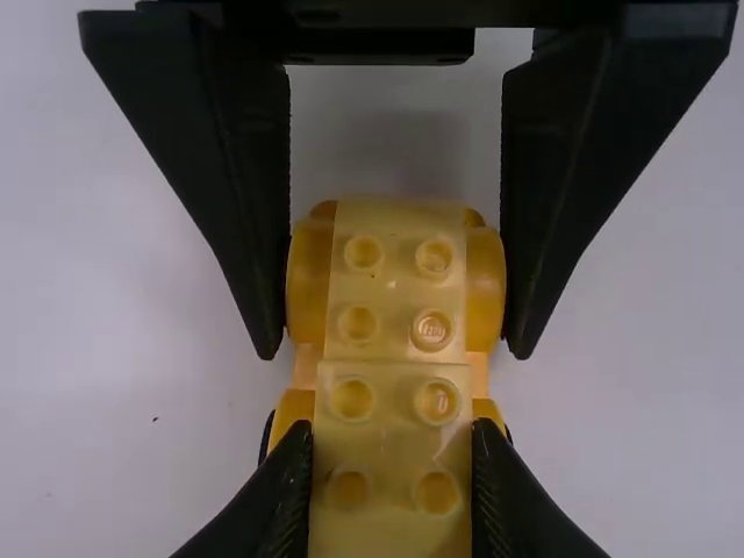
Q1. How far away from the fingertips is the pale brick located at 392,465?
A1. Distance from the claw tips to the pale brick located at 392,465 is estimated at 0.7 cm.

